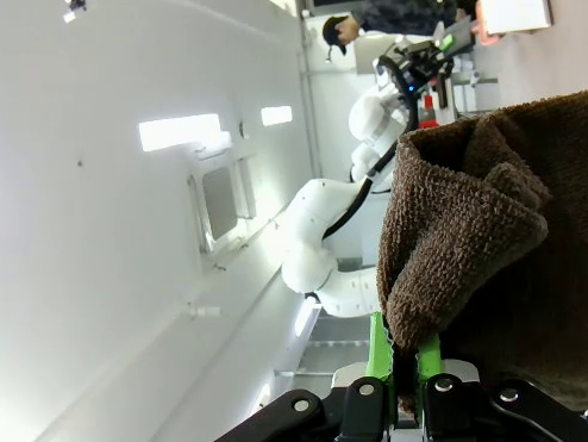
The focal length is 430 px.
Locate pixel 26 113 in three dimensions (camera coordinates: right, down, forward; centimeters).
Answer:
(-124.8, -48.6, 171.6)

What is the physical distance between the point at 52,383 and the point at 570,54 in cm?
214.8

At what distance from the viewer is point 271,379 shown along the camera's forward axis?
4.02 m

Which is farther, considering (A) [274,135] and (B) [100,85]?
(A) [274,135]

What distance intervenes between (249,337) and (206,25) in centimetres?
277.1

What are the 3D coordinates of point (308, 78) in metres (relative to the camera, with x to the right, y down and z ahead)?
(0.214, -2.186, 6.410)

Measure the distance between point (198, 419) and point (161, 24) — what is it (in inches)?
110.62

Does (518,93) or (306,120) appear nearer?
(518,93)

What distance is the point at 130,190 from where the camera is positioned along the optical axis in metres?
2.44

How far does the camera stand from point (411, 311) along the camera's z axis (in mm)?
116

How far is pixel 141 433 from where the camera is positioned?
2.18 m

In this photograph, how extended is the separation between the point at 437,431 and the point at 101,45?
266.2 cm

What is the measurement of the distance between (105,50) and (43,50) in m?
0.52

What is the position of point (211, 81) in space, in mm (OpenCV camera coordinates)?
(-717, -1186, 3549)

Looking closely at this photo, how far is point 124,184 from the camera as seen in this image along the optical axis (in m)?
2.39

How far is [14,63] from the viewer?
163.0 cm

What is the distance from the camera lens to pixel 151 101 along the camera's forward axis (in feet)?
8.91

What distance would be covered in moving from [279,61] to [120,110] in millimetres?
3306

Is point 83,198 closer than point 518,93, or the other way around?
point 518,93

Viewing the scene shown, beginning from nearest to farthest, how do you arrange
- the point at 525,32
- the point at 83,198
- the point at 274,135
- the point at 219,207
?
the point at 525,32
the point at 83,198
the point at 219,207
the point at 274,135

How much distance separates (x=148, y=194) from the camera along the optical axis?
8.578 ft

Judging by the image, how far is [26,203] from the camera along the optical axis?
170.0 cm

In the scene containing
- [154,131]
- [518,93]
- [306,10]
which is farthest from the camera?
[306,10]
